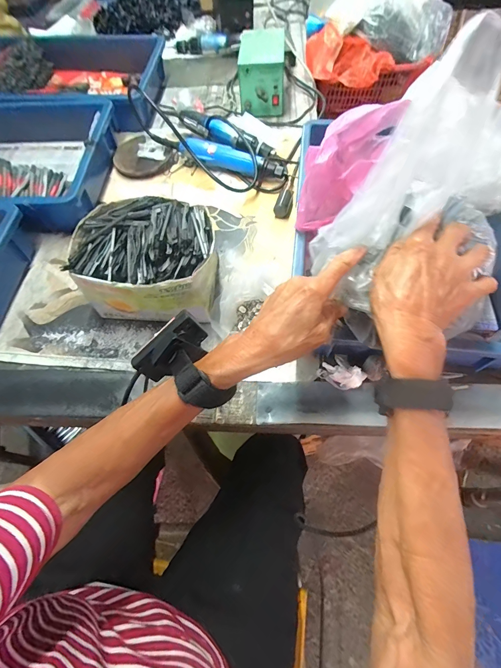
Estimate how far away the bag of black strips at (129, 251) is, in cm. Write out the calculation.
Edges: (66, 262), (219, 261)
True size: about 20.9 cm
Apparent size = sqrt((219 - 66)^2 + (262 - 261)^2) = 153 px
Focal length: about 320 px
Distance = focal length * true size / apparent size = 320 * 20.9 / 153 = 43.7 cm
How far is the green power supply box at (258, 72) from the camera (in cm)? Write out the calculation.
Edges: (261, 29), (261, 117)
True size: about 18.6 cm
Apparent size = 117 - 29 = 88 px
Distance = focal length * true size / apparent size = 320 * 18.6 / 88 = 67.6 cm
